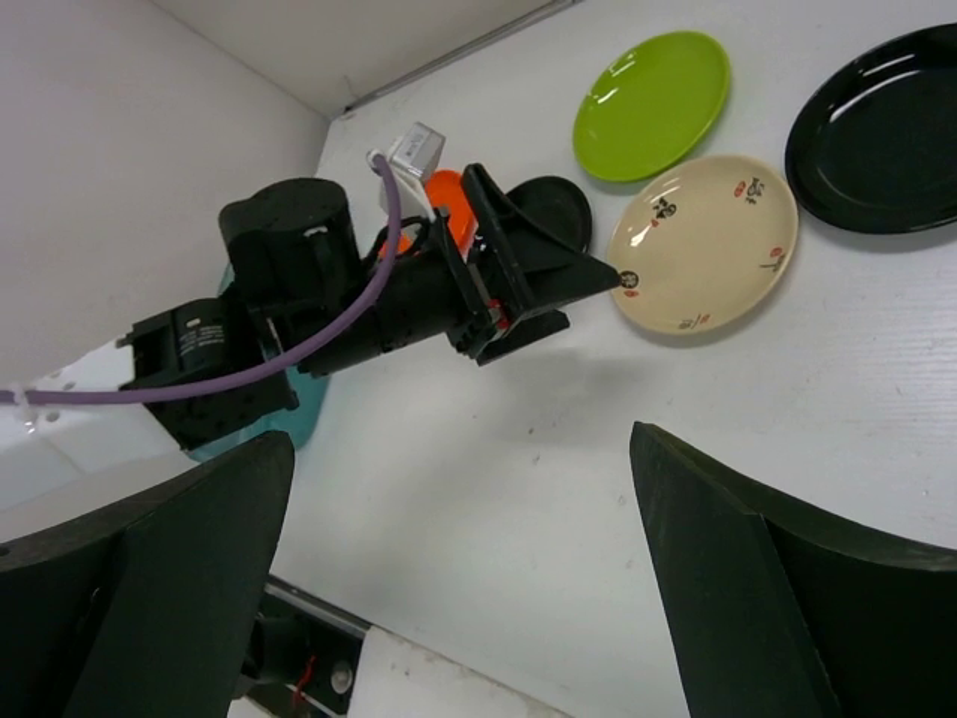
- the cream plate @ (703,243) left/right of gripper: Right.
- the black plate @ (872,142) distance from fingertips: 16 inches.
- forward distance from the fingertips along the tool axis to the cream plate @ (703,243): 11 inches.
